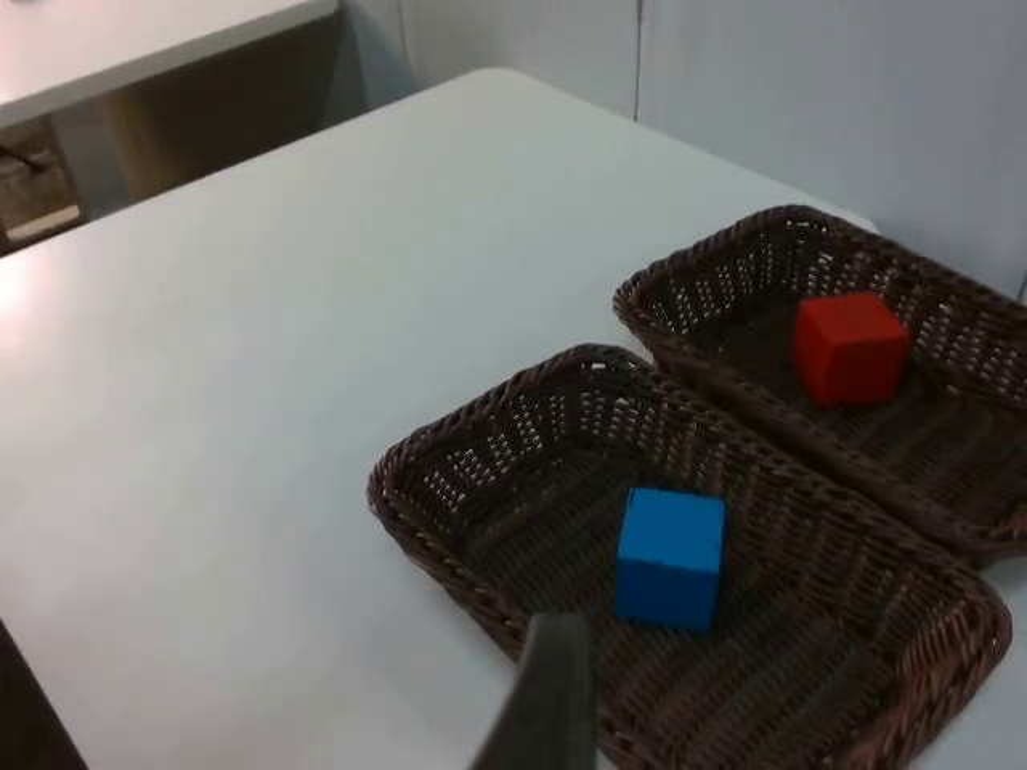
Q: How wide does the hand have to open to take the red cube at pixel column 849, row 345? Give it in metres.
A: 0.068 m
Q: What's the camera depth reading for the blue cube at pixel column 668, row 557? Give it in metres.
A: 0.483 m
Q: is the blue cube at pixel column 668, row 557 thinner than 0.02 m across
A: nope
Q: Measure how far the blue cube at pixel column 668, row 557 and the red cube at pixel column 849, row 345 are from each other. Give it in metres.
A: 0.198 m
